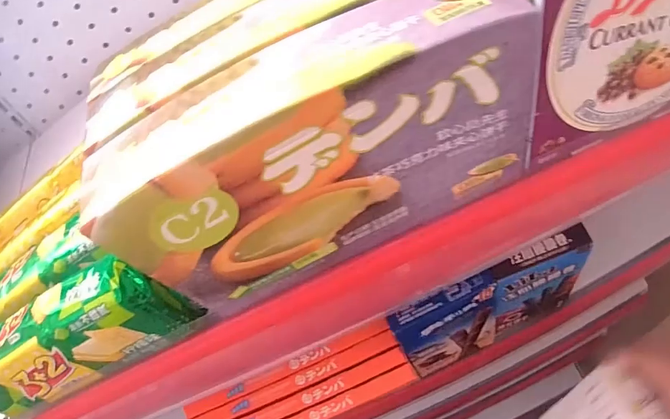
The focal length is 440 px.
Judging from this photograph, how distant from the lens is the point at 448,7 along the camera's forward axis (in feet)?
0.370

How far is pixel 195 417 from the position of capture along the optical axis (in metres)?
0.377

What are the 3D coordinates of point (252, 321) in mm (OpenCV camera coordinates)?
(-37, 48, 189)

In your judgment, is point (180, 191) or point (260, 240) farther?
point (260, 240)

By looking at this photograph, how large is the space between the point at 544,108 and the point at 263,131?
0.102 meters

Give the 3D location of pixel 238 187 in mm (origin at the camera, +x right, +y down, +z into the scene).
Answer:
(-28, -7, 127)

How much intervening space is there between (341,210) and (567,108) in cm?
9.6

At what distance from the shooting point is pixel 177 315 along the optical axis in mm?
174

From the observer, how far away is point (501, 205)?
18.6cm

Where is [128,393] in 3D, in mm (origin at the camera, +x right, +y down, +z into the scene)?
(-111, 91, 198)

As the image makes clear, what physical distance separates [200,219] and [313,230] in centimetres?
4.3

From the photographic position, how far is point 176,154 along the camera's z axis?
0.366 feet

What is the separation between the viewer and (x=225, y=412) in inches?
14.64

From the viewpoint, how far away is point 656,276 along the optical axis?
609mm

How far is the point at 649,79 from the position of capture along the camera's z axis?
0.492 feet

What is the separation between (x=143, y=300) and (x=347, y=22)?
4.78 inches

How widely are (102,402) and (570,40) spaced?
0.265 meters

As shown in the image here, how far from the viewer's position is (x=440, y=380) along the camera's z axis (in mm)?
447

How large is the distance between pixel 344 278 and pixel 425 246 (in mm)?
38
